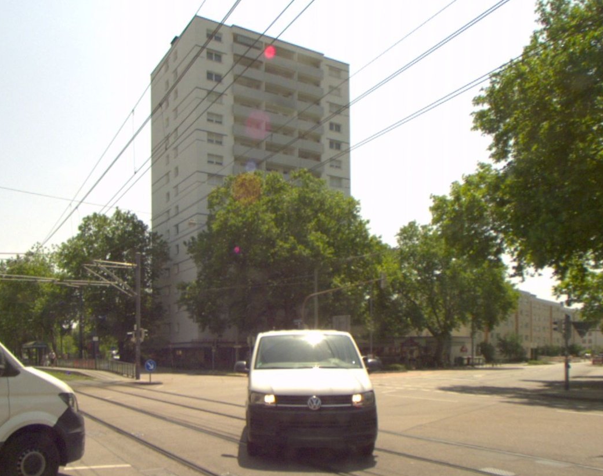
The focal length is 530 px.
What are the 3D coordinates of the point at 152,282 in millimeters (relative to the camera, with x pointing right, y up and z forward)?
(-20489, -5643, 69819)

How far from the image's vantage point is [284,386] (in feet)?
24.9

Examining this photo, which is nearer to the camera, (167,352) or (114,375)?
(114,375)

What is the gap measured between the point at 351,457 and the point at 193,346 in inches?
2475

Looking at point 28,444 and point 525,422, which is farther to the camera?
point 525,422

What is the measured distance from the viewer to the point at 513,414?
13.9 meters

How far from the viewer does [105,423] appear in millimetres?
11437

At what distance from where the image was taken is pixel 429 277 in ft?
225

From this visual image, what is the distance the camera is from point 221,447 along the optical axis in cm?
874

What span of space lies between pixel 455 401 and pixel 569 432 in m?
6.75

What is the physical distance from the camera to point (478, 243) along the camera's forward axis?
1089 inches

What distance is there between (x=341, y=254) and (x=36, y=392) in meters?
51.2

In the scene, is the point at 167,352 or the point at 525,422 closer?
the point at 525,422

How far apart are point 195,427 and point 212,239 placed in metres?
52.4

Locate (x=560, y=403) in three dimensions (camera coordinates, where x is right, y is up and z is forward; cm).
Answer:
(839, -551, 1824)

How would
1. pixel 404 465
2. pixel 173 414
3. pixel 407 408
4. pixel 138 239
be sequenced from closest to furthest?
1. pixel 404 465
2. pixel 173 414
3. pixel 407 408
4. pixel 138 239

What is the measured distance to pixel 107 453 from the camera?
796 cm

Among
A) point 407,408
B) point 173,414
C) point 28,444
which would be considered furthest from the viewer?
point 407,408

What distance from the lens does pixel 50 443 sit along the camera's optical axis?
17.0 feet

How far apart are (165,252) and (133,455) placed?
65.0 m

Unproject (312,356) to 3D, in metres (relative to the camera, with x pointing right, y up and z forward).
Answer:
(0.15, -2.14, 9.57)

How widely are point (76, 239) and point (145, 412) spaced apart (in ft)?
221

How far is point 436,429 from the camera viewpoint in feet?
36.0
